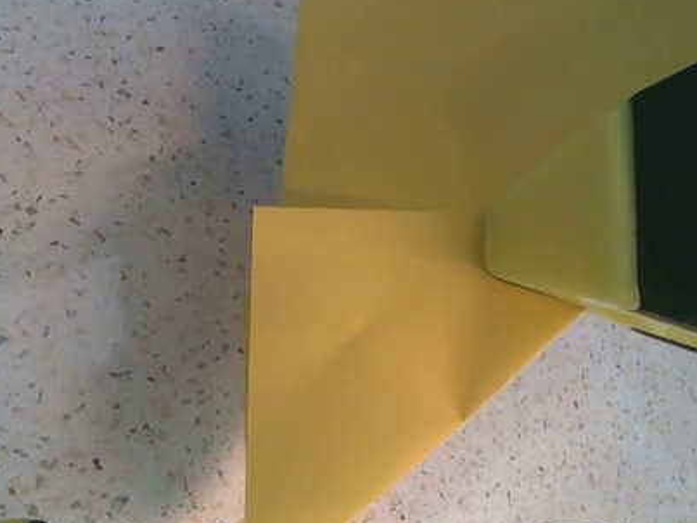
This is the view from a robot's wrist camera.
Point [391, 87] appears at a camera distance of 7 in.
From where the picture was taken, point [52, 461] is about 7 in away.
The real-world distance between point [391, 87] and point [52, 461] is approximately 5 in.
The depth at point [559, 92] is 6 in.
distance from point [488, 194] to point [559, 92] is roughly 1 in
From the viewpoint of this photo, point [345, 354] is 6 in away.
The segment joining point [485, 96] and point [345, 354] has a length of 3 in.
In this image, the depth of point [412, 18] is roughly 7 in.
